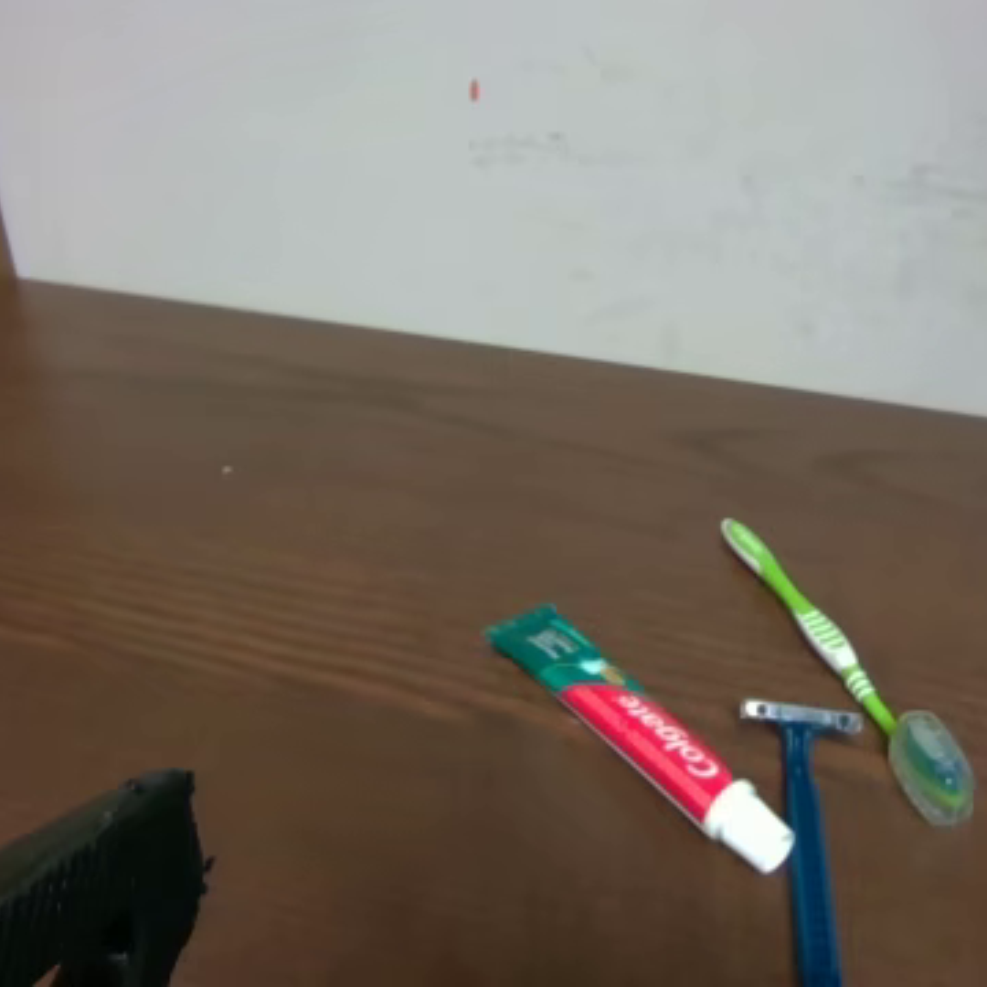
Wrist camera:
Prompt: If a detector's box slid from the green toothbrush near (823, 637) onto the toothpaste near (642, 741) by mistake, did it slide left or right?
a) left b) right
Response: a

Prompt: If a visual-servo error is the green toothbrush near (823, 637)'s pixel position minus the toothpaste near (642, 741)'s, does the x part of that error point right or left?
a) left b) right
Response: b

Prompt: Suppose the left side of the image were blacked out. Would the razor near (801, 821) be hidden?
a) no b) yes
Response: a

